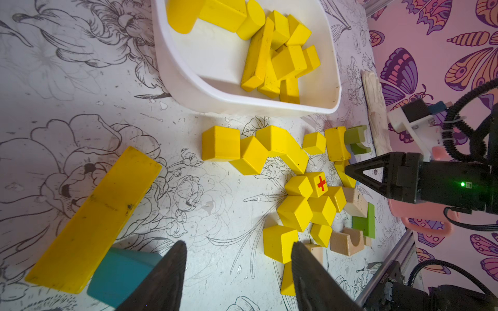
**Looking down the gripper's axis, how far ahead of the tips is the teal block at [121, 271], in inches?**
0.5in

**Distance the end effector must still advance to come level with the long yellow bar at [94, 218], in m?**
0.025m

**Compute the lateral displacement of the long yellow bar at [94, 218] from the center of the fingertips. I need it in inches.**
Left 3.9in

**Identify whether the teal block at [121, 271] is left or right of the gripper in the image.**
Left

